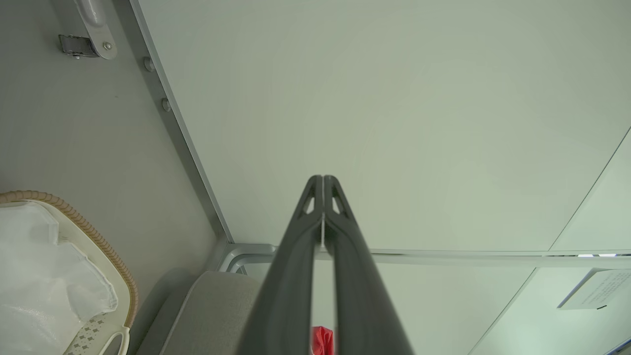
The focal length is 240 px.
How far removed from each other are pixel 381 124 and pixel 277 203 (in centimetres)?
41.6

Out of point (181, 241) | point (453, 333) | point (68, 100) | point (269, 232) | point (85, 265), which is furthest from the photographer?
point (453, 333)

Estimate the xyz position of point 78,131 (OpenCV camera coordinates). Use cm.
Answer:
(-46.4, -7.0, 44.2)

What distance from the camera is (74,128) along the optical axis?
0.434 meters

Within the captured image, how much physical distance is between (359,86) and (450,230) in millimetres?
552

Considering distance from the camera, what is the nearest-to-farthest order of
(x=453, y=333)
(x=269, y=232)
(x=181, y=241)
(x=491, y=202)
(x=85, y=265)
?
(x=85, y=265) → (x=491, y=202) → (x=181, y=241) → (x=269, y=232) → (x=453, y=333)

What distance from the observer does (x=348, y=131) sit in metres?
0.612

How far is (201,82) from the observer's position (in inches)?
22.57

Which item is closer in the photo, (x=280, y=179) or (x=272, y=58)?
(x=272, y=58)

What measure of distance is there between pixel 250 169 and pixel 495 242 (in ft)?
2.657

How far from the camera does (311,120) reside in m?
0.605

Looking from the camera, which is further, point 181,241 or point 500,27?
point 181,241

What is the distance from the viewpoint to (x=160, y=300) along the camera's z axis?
64.7cm

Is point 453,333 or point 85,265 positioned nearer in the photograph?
point 85,265

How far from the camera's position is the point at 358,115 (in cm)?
58.3

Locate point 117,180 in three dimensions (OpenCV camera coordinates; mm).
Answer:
(-453, 29, 526)

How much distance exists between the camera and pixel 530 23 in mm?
418

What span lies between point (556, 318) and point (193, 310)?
4.764 feet

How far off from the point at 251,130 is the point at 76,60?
1.212 ft

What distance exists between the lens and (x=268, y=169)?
70.8 centimetres

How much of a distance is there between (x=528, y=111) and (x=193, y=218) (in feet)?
3.186

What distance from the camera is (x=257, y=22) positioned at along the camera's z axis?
48.9cm

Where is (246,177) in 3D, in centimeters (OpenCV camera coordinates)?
(-21.6, 3.0, 73.4)
